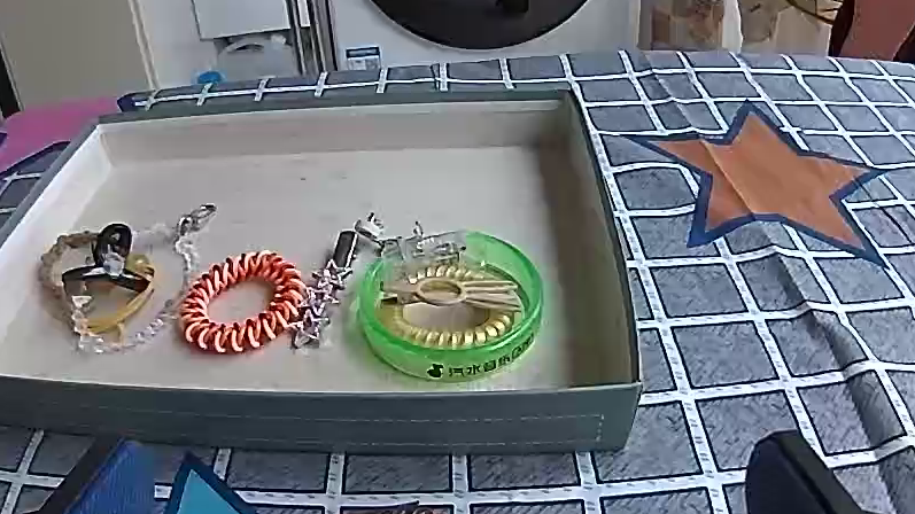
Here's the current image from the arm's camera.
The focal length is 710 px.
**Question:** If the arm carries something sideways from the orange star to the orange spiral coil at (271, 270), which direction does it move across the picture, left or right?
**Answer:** left

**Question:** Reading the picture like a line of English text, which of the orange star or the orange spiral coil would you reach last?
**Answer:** the orange star

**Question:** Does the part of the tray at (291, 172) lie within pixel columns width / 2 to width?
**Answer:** no

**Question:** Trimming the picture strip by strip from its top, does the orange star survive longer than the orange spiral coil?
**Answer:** no

